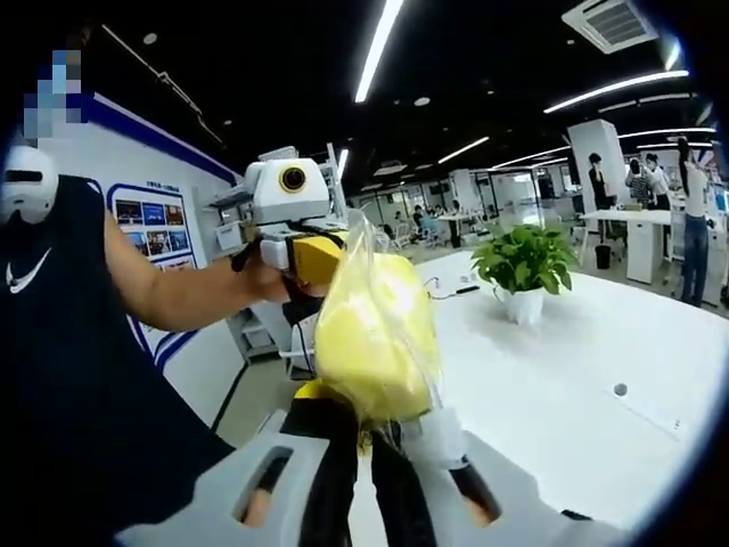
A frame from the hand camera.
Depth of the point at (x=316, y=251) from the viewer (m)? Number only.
0.142
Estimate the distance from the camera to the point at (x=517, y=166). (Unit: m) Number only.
4.649
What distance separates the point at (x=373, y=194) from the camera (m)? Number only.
5.506
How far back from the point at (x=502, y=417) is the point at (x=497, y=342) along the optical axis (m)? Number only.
0.260
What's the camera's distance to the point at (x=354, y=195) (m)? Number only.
5.481
